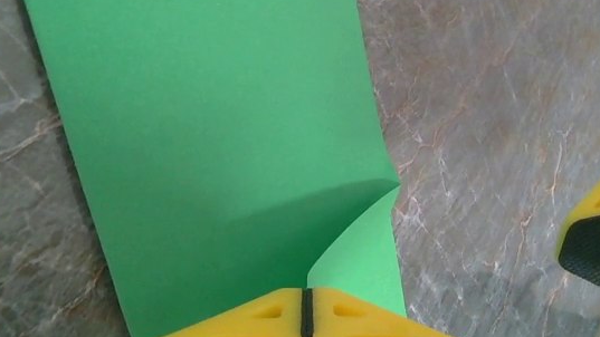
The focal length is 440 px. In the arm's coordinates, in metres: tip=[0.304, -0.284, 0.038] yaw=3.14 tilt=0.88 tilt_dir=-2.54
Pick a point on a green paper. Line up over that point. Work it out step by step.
Green paper: at (190, 2)
Going straight down, the gripper lands at: (239, 284)
Offset right in the image ≈ -0.013 m
Offset up in the image ≈ 0.069 m
Image right, in the arm's axes = (cos(yaw), sin(yaw)) = (cos(3.14), sin(3.14)) = (-1.000, 0.002)
Image up, in the arm's axes = (-sin(yaw), cos(yaw)) = (-0.002, -1.000)
Move = offset right · image right + offset up · image up = -0.013 · (-1.000, 0.002) + 0.069 · (-0.002, -1.000) = (0.013, -0.069) m
Target = tip + move = (0.304, -0.284) + (0.013, -0.069) = (0.317, -0.353) m
Distance to move = √(0.013² + (-0.069)²) = 0.070 m
Already lined up (within 0.02 m)? 0.070 ≥ 0.02, so no
